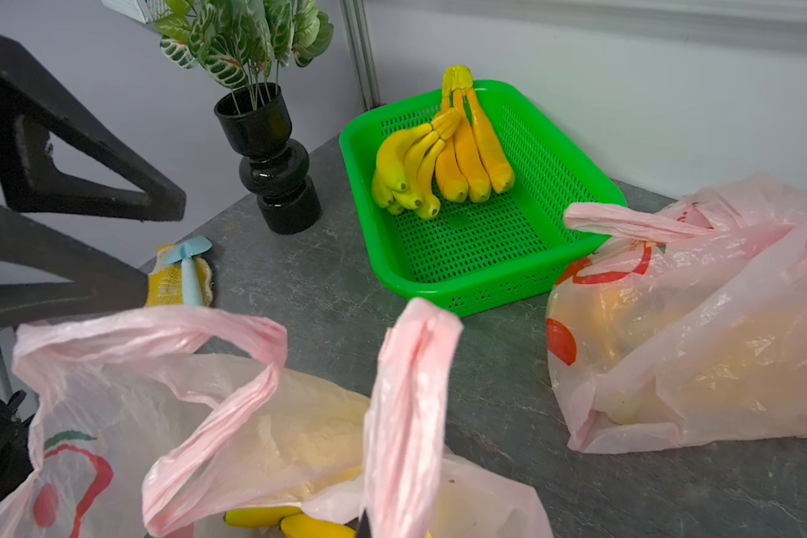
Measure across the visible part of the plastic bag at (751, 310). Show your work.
Physical span ≈ 18.5 cm
Endpoints: (744, 180), (759, 438)
Span in pixels = √((759 − 744)² + (438 − 180)²) = 258 px
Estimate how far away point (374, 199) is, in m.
0.567
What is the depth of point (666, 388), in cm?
29.0
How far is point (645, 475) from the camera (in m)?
0.342
